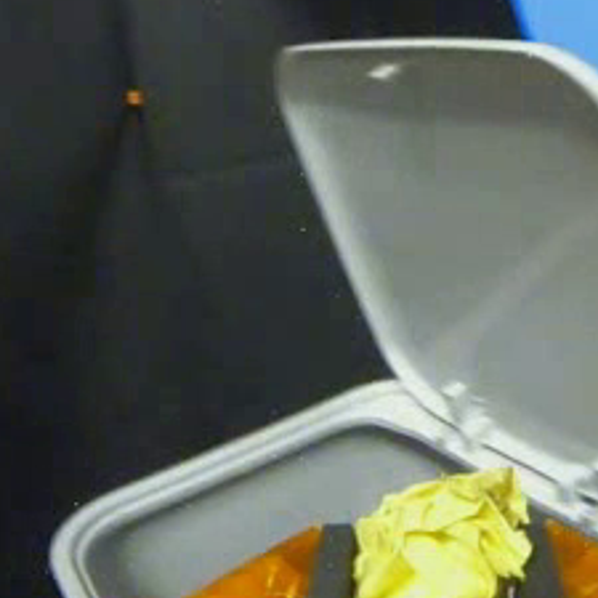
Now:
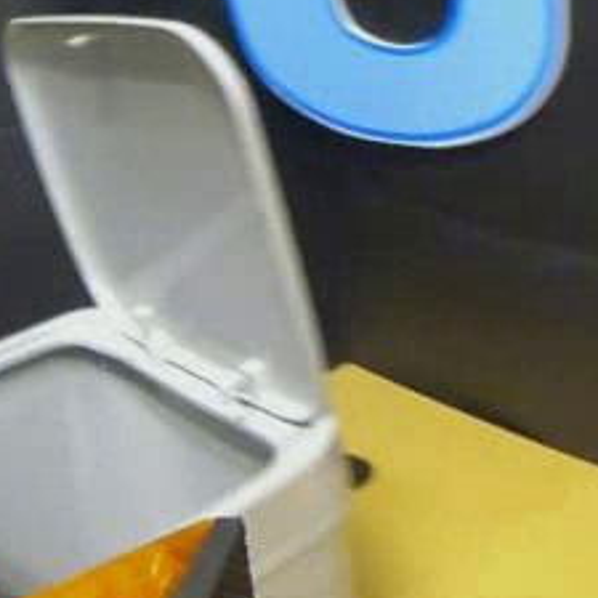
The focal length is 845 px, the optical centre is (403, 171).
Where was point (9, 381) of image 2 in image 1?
[295, 465]
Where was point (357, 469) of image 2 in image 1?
out of view
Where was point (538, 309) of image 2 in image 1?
out of view
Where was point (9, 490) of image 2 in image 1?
hidden
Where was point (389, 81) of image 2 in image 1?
out of view
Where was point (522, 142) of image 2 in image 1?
out of view
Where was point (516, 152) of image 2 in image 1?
out of view
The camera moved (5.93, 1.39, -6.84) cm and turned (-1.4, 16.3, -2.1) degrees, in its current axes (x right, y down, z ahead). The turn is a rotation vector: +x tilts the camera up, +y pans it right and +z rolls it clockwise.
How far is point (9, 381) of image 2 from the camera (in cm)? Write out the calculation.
In image 1: (295, 465)
Lens distortion: too large to triangulate
Depth ≈ 42.7 cm
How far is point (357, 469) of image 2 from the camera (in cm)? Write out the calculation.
In image 1: out of view, so can't triangulate
Depth ≈ 69.9 cm
